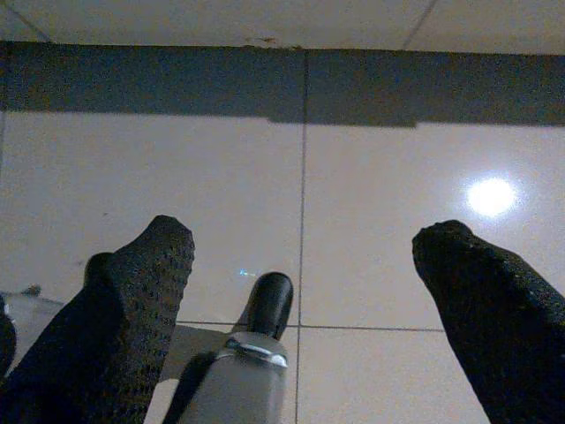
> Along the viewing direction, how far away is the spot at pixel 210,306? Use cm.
approx. 63.2 centimeters
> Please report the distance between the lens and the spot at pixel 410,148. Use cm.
approx. 64.7 centimeters
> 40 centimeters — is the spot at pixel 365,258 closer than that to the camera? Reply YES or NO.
NO
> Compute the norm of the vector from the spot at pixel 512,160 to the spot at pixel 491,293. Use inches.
approx. 27.6 inches
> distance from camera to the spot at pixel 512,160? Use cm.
approx. 64.5 centimeters
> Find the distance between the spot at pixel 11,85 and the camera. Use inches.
approx. 26.2 inches
